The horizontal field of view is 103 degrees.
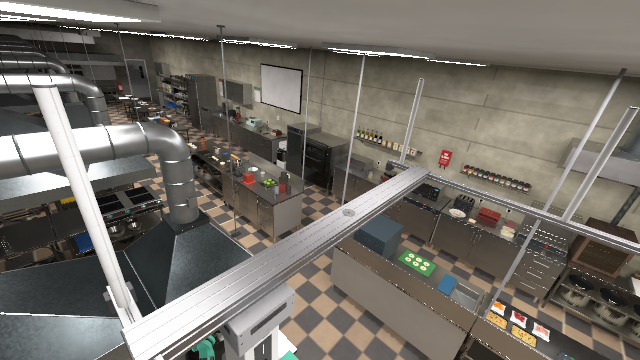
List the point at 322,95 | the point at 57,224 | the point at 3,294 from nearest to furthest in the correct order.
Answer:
1. the point at 3,294
2. the point at 57,224
3. the point at 322,95

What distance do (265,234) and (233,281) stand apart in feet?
13.593

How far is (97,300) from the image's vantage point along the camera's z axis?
1035 millimetres

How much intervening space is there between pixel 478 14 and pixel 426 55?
5.346ft

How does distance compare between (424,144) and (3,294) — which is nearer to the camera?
(3,294)

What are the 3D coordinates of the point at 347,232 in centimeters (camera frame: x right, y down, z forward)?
(12.2, 23.2, 113.6)

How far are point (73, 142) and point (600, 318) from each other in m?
5.611

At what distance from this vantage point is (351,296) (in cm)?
354.8

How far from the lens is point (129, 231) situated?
380.2cm

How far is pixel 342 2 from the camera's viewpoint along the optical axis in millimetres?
374

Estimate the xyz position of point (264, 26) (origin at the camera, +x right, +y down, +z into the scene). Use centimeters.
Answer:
(-20.3, -56.3, 94.2)

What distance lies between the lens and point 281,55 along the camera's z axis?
6.998 m

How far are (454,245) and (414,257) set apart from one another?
1.597m

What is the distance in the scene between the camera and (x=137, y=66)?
42.262ft

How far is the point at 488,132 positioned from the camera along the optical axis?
4.267 m

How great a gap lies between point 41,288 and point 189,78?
32.791 ft

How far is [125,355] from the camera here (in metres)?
1.019

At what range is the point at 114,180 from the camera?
216.4 centimetres

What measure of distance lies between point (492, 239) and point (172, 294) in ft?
14.608

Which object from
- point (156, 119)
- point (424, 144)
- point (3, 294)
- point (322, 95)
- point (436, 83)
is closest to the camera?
point (3, 294)

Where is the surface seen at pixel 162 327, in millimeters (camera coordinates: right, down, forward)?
(-406, 380, 662)

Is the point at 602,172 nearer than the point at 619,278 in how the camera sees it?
Yes

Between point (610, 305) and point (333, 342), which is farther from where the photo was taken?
point (610, 305)
